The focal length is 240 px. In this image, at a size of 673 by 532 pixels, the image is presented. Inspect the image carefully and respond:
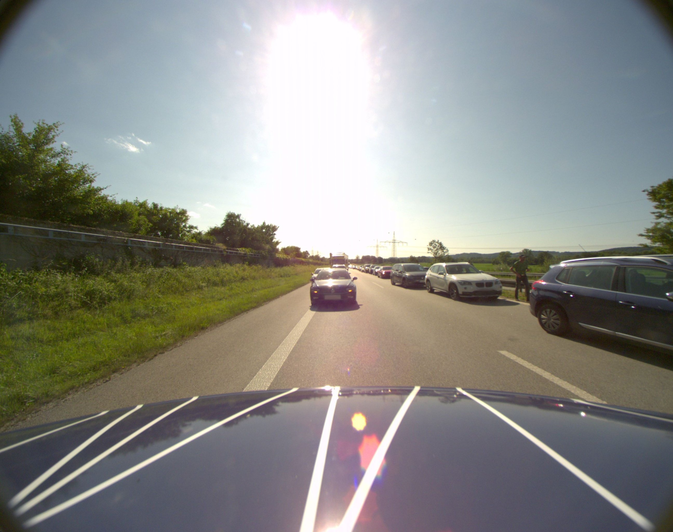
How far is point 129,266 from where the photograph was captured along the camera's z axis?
9469 mm

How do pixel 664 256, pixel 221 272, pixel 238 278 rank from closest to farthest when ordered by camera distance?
pixel 221 272 → pixel 238 278 → pixel 664 256

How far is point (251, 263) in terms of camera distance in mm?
22207

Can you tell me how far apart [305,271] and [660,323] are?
136 ft

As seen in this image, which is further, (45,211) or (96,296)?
(45,211)

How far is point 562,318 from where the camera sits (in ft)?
14.8

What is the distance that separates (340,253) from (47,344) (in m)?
38.4

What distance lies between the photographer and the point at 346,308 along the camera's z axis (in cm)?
914

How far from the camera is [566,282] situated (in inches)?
182

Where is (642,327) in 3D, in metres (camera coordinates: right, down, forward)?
(4.32, 0.84, 3.35)

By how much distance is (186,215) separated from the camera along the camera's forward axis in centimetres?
1474

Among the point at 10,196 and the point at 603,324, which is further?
the point at 10,196

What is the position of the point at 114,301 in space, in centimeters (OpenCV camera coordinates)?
(-687, 101, 727)

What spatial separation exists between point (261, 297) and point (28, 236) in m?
7.74

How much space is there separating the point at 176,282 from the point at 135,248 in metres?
2.06

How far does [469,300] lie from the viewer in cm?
896

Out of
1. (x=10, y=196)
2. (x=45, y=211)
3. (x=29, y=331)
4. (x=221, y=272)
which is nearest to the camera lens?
(x=29, y=331)

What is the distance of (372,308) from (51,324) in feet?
29.1

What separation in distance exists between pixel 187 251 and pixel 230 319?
7.93 m

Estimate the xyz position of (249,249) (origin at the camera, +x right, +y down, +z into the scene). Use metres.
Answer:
(-8.46, -1.81, 22.55)

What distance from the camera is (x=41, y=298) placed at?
5.88 meters

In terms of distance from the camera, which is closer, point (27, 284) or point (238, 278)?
point (27, 284)

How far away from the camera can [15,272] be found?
6301 millimetres
